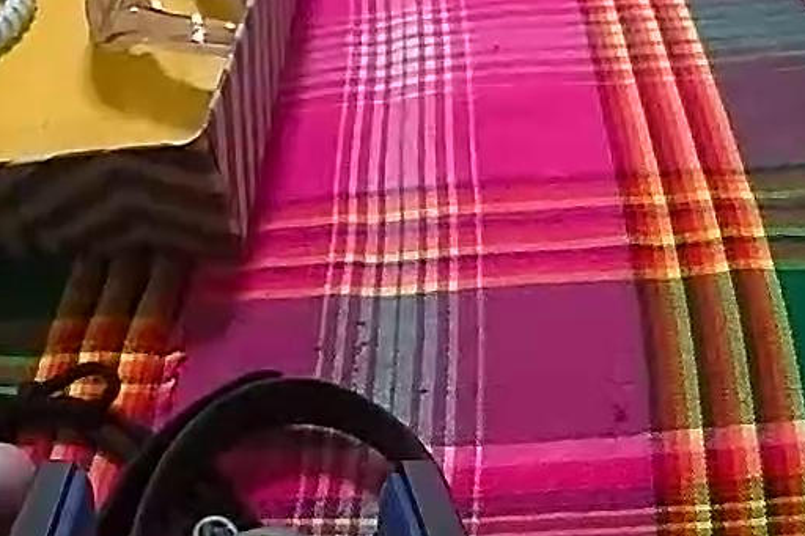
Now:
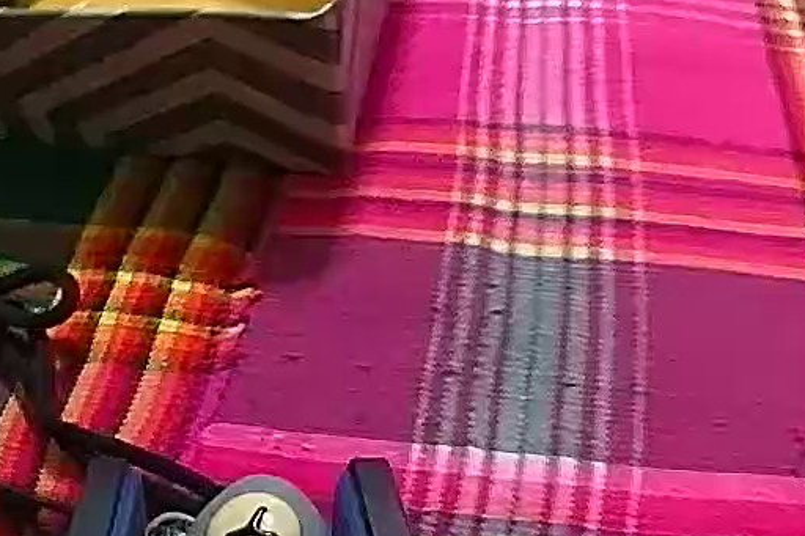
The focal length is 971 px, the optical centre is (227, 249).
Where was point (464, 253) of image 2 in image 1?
[339, 301]
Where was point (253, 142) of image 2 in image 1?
[168, 237]
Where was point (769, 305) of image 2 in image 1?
[591, 304]
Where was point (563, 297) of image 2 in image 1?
[418, 324]
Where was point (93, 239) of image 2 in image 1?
[59, 330]
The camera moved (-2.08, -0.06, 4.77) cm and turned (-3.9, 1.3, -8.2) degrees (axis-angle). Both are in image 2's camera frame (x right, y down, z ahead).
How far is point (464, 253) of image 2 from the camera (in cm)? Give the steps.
Match in image 1: (339, 301)
Lens distortion: small
With the camera's turn undone = (339, 301) rotated by (3.9, -1.3, 8.2) degrees = (313, 249)
Disparity in x = 313 − 464 = -151 px
Pixels from centre = 313 − 227 = 86 px
Depth = (focal length × move right − pixels from centre × move ahead) / disparity = (971 × (-2.08) − 86 × 4.77) / (-151) = (-2019.68 − 410.22) / (-151) = -2429.9 / (-151) = 16.1 cm
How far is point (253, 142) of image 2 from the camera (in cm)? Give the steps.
Match in image 1: (168, 237)
Lens distortion: small
With the camera's turn undone = (168, 237) rotated by (3.9, -1.3, 8.2) degrees = (153, 161)
Disparity in x = 153 − 253 = -100 px
Pixels from centre = 153 − 227 = -74 px
Depth = (focal length × move right − pixels from centre × move ahead) / disparity = (971 × (-2.08) − (-74) × 4.77) / (-100) = (-2019.68 − (-352.98)) / (-100) = -1666.7 / (-100) = 16.7 cm
